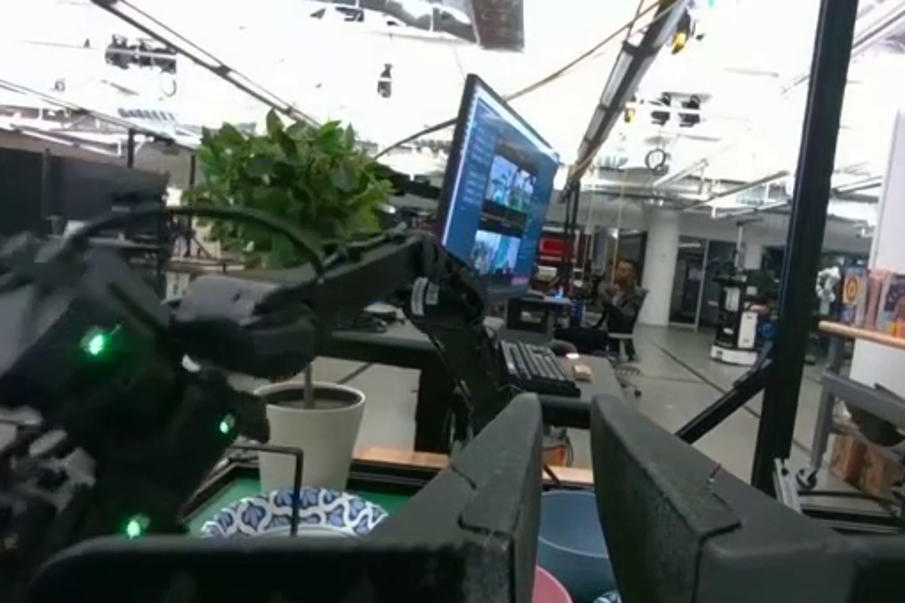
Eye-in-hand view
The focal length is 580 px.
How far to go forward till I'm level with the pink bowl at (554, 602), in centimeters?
26.1 centimeters.
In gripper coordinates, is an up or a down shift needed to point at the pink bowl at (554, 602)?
Down.
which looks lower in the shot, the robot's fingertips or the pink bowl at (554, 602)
The pink bowl at (554, 602).
